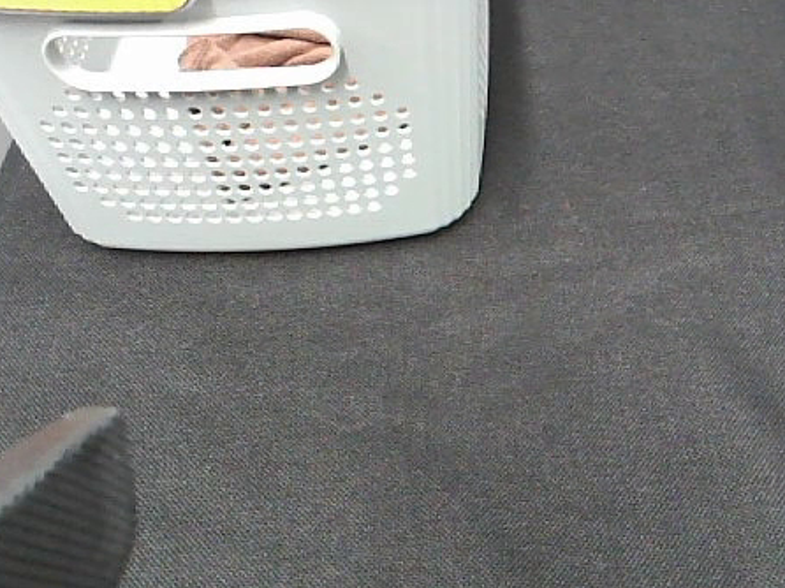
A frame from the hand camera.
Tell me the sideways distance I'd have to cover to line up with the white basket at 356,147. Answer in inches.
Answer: Left: 2.0 in
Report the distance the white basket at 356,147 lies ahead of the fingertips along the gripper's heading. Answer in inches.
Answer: 10.6 in
